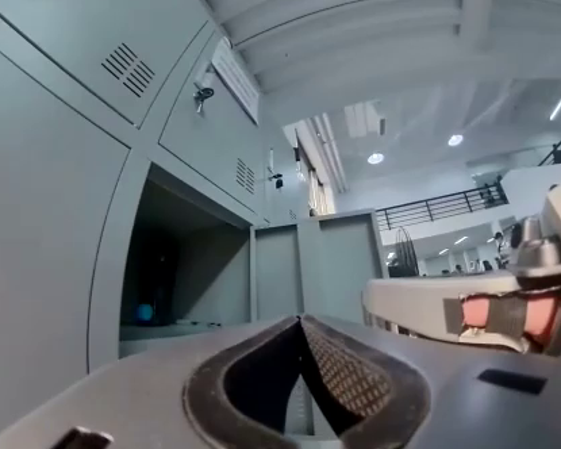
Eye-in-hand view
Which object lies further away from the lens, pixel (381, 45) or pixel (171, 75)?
Pixel (381, 45)
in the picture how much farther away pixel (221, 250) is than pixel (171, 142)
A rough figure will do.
Approximately 199 mm
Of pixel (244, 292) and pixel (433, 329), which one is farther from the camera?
Pixel (244, 292)
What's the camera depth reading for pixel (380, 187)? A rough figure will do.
Approximately 5813 mm
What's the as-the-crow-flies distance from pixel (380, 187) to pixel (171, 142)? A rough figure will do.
Approximately 6517 mm
